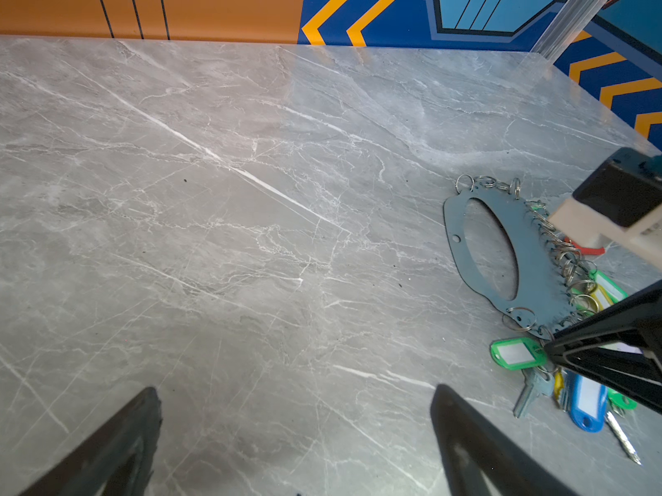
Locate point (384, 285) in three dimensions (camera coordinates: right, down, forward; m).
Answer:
(0.045, 0.031, 0.251)

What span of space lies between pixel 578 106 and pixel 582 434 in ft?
1.775

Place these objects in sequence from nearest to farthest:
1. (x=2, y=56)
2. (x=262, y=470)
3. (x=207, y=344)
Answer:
1. (x=262, y=470)
2. (x=207, y=344)
3. (x=2, y=56)

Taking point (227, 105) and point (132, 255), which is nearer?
point (132, 255)

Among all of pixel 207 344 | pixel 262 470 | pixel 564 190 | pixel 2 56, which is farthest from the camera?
pixel 564 190

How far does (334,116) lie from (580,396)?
0.342 meters

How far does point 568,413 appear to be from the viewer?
24.1cm

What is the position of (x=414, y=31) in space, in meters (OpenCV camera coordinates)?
(0.151, -0.377, 0.534)

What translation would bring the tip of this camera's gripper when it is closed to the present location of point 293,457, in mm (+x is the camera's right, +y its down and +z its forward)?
(-11, 71, 77)

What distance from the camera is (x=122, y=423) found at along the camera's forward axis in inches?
2.68

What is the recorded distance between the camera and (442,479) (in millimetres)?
192

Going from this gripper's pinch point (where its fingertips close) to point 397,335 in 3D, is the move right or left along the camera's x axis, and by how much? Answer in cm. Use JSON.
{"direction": "right", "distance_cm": 6.4}

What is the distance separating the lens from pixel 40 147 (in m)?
0.220

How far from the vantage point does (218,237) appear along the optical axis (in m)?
0.228

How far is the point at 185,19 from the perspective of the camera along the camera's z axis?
37.1 centimetres

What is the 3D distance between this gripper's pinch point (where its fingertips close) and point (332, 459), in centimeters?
11.2

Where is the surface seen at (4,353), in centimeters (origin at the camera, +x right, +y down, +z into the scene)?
(-20.2, 6.2, 14.9)

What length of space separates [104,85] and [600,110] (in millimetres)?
786

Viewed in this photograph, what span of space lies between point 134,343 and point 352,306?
6.30 inches

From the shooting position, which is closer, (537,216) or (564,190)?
(537,216)

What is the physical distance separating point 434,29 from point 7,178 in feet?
2.197

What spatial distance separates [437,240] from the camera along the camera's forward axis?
0.967 feet

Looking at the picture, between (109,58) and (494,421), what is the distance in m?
0.511

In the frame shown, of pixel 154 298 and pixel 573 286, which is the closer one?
pixel 154 298

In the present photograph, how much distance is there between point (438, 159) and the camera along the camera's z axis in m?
0.364

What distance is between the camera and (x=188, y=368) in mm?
176

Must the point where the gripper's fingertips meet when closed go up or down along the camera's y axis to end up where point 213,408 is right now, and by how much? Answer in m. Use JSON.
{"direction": "down", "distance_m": 0.046}
